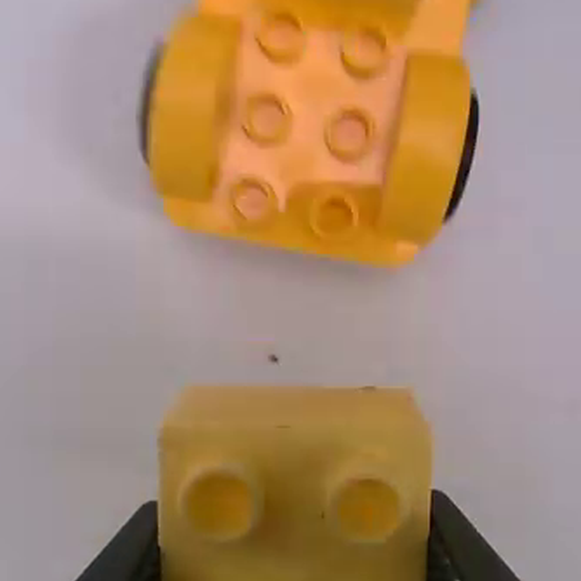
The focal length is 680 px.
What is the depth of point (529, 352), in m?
0.152
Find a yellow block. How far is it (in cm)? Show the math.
Location: (296, 534)
Edges: (159, 542), (427, 542)
Span in pixels = 427 − 159 = 268 px
Physical span ≈ 3.1 cm
Distance from the camera = focal length × physical span / span in pixels = 680 × 3.1 / 268 = 7.9 cm
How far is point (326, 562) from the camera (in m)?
0.078
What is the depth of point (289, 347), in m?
0.153
